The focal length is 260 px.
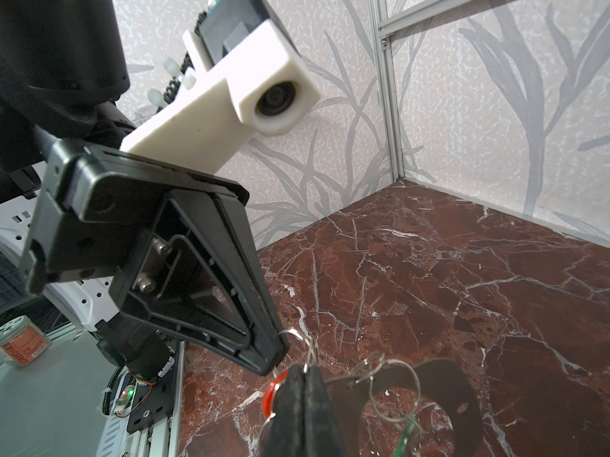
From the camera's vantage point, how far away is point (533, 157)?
0.504 m

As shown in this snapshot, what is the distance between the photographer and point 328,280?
547mm

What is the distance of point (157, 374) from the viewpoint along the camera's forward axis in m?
0.451

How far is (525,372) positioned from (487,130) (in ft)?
1.505

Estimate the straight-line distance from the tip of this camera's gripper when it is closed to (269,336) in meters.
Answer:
0.019

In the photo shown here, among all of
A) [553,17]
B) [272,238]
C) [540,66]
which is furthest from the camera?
[272,238]

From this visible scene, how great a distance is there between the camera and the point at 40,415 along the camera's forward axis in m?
0.475

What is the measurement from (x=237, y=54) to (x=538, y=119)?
1.952ft

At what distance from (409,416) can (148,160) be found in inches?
14.06

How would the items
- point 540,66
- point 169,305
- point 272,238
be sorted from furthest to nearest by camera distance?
1. point 272,238
2. point 540,66
3. point 169,305

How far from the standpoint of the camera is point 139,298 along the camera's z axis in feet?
0.389

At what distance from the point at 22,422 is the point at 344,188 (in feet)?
2.948

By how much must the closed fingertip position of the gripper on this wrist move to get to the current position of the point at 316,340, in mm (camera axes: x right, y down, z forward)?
(22, 126, 340)

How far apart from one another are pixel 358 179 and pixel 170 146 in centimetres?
78.4

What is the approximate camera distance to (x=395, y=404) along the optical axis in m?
0.324

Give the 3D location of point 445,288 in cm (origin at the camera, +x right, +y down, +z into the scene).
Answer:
(24.0, 9.6, 44.3)

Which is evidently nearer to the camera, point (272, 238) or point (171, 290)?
point (171, 290)

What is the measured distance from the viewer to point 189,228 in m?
0.110

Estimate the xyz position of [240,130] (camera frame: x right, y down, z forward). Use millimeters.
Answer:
(-33, -46, 130)

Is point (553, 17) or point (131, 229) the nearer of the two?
point (131, 229)

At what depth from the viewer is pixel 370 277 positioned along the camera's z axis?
0.517 metres

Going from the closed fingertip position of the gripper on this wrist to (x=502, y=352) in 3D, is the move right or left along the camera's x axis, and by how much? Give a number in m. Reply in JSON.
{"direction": "right", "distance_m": 0.258}

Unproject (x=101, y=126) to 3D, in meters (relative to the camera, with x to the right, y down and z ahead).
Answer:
(-0.120, -0.056, 0.149)

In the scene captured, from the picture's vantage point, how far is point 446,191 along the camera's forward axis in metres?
0.688

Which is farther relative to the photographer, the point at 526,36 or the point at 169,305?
the point at 526,36

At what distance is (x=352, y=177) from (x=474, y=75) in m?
0.392

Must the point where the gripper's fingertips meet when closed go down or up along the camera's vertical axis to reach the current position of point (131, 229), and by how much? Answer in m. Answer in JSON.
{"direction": "up", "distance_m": 0.051}
